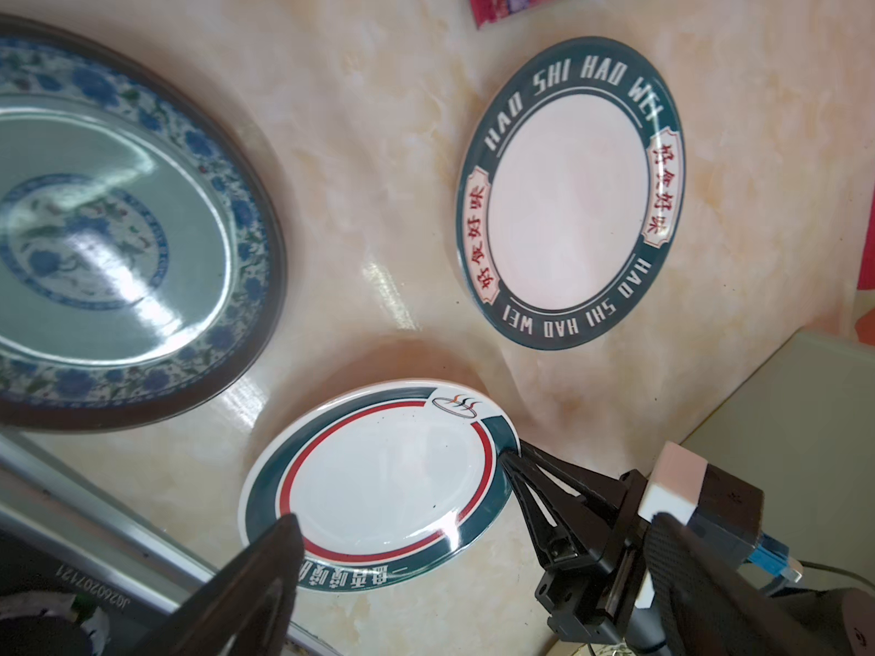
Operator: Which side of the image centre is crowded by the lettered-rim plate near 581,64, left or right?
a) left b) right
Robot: b
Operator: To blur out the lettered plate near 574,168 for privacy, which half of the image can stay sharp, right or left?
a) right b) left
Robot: b
